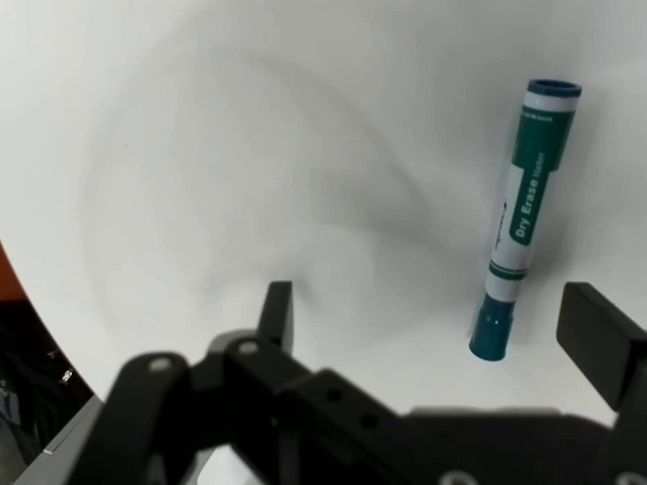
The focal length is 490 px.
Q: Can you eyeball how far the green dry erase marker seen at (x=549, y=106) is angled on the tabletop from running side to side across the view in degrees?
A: Approx. 87°.
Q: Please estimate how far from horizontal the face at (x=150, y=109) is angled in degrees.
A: Approx. 0°.
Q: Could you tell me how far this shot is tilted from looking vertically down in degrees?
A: Approx. 31°.
